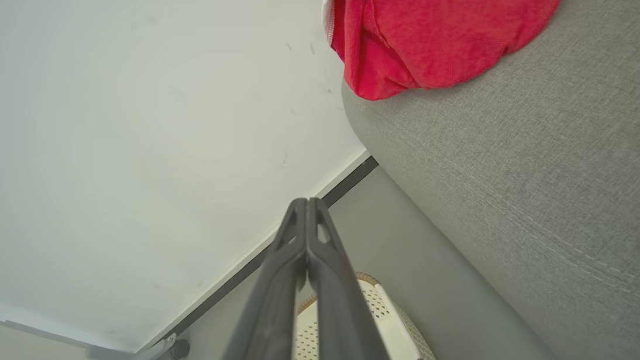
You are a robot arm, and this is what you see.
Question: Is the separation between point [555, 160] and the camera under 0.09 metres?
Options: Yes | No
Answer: No

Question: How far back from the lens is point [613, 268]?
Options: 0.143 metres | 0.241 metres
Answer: 0.143 metres

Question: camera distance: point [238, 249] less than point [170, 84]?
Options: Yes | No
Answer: No

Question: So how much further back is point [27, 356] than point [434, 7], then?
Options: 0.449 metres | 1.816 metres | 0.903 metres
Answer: 0.449 metres

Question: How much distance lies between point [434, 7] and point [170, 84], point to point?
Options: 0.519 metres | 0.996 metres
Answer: 0.519 metres

